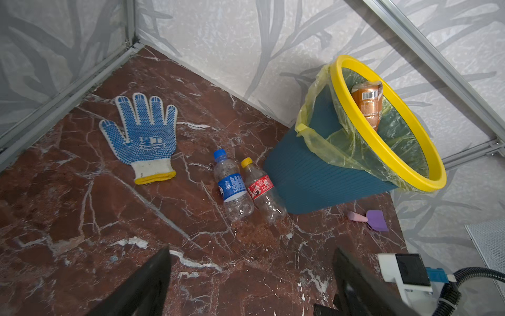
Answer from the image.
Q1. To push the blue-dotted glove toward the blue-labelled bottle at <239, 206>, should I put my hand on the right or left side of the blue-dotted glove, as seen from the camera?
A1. Left.

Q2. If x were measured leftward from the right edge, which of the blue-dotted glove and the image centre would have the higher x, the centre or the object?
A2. The object.

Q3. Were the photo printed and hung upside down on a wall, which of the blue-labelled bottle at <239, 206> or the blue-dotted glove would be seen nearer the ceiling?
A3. The blue-labelled bottle.

